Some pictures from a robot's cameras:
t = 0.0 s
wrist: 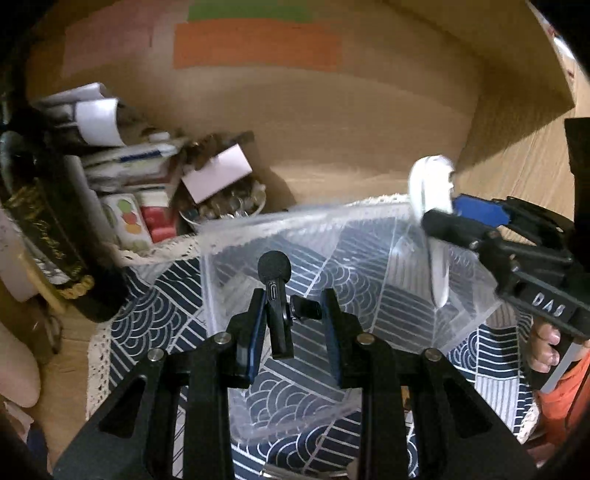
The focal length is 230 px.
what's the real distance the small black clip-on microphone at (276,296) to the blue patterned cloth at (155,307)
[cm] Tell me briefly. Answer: Around 14.6 cm, point to point.
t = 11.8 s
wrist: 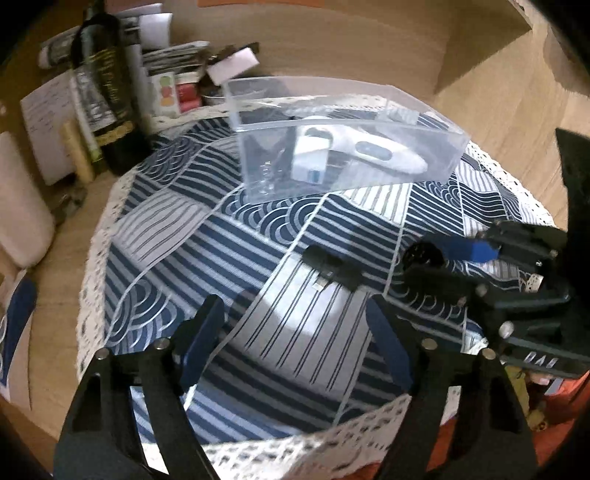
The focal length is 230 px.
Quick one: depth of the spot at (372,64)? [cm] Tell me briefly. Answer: Around 33.8 cm.
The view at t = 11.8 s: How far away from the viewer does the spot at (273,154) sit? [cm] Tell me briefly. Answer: It's roughly 15.0 cm from the lens.
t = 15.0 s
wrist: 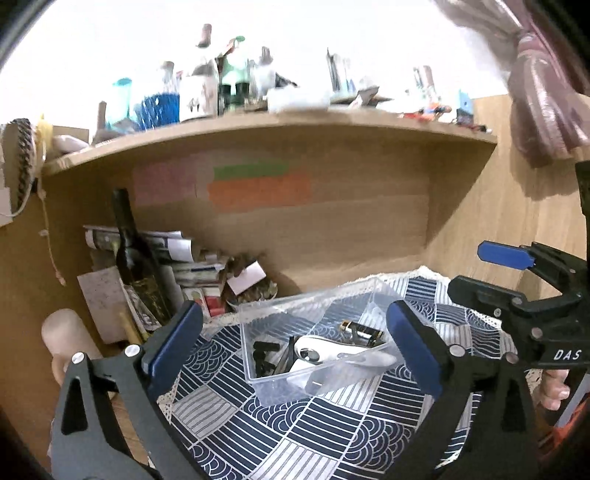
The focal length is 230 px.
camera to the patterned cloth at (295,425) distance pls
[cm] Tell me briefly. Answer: 20.9 cm from the camera.
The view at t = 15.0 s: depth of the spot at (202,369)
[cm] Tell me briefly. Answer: Maybe 29.5 cm.
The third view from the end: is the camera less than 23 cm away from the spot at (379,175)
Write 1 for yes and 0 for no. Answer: 0
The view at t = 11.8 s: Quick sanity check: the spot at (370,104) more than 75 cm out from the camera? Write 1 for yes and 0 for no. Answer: 0
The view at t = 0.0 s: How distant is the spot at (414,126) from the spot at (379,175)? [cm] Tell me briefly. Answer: 11.2 cm
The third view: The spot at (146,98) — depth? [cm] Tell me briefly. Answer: Around 20.3 cm.
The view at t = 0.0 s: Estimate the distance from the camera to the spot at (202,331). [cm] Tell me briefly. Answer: Roughly 17.3 cm.
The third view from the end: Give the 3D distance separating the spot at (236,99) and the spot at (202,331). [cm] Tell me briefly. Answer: roughly 25.9 cm
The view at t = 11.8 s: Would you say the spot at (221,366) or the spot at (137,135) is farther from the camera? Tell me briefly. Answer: The spot at (137,135) is further.
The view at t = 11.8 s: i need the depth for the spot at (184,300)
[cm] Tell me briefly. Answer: The camera is 12.6 cm from the spot at (184,300).
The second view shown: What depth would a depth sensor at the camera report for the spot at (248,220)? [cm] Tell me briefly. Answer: Looks like 17.4 cm.
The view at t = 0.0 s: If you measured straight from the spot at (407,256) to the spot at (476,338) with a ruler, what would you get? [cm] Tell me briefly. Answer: ~15.1 cm
